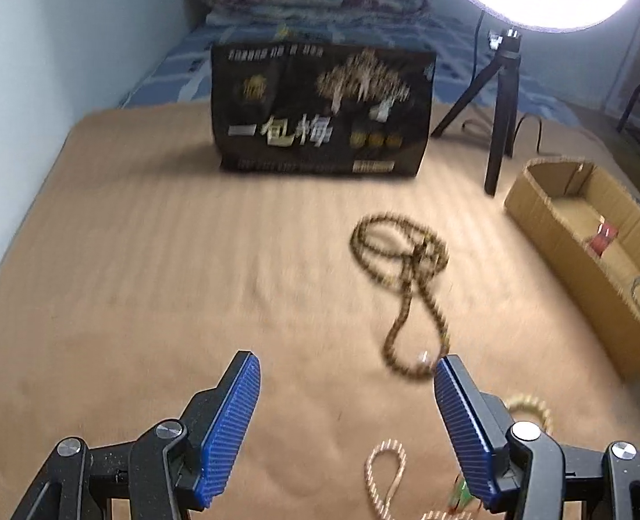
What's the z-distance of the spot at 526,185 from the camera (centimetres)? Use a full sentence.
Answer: The range from the camera to the spot at 526,185 is 32.9 centimetres.
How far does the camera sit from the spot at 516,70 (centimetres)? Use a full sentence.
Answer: Measured from the camera, the spot at 516,70 is 33.3 centimetres away.
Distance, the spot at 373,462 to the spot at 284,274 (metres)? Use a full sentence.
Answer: distance from the spot at 373,462 to the spot at 284,274 is roughly 0.173 metres
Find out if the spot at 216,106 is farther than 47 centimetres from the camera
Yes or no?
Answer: no
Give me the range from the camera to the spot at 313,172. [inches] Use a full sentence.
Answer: Measured from the camera, the spot at 313,172 is 16.0 inches away.
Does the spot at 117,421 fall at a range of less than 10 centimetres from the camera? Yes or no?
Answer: no
